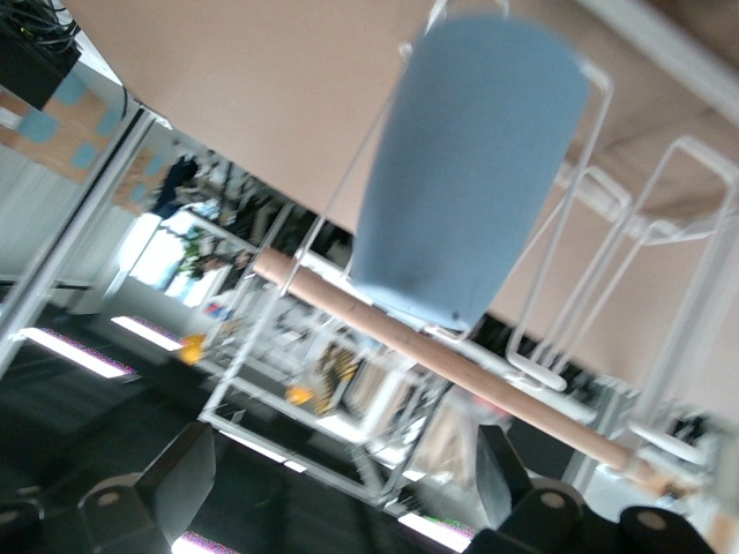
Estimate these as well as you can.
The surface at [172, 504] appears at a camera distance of 12.0 cm.
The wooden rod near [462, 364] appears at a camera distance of 23.0 cm.
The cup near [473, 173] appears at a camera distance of 15.1 cm.
